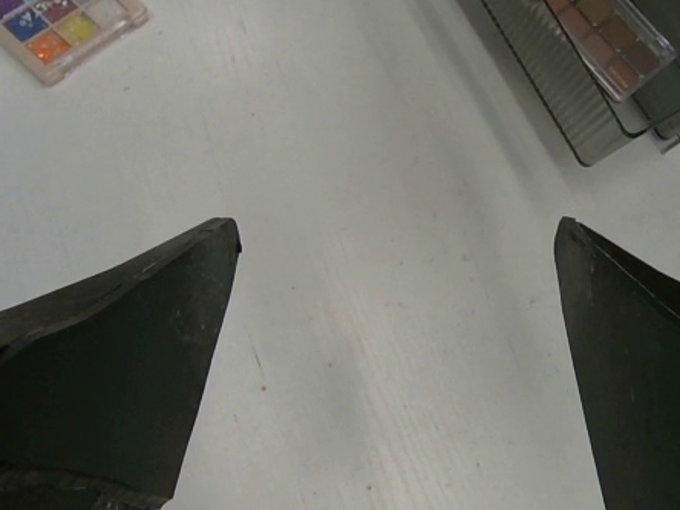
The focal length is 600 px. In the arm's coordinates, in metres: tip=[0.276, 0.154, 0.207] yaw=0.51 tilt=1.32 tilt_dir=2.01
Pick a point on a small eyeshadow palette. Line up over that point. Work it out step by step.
Small eyeshadow palette: at (54, 6)
Spot straight below the gripper: (313, 341)
Gap right in the picture ≈ -0.165 m
Gap up in the picture ≈ 0.178 m
Picture right, in the arm's axes = (cos(yaw), sin(yaw)) = (cos(0.51), sin(0.51)) = (0.873, 0.488)
Picture up, in the arm's axes = (-sin(yaw), cos(yaw)) = (-0.488, 0.873)
Move = gap right × picture right + gap up × picture up = -0.165 × (0.873, 0.488) + 0.178 × (-0.488, 0.873) = (-0.231, 0.075) m
Goal = tip + move = (0.276, 0.154) + (-0.231, 0.075) = (0.045, 0.229) m
Length of the move = √((-0.231)² + 0.075²) = 0.243 m
Lined up to begin with (within 0.02 m)? 0.243 ≥ 0.02, so no
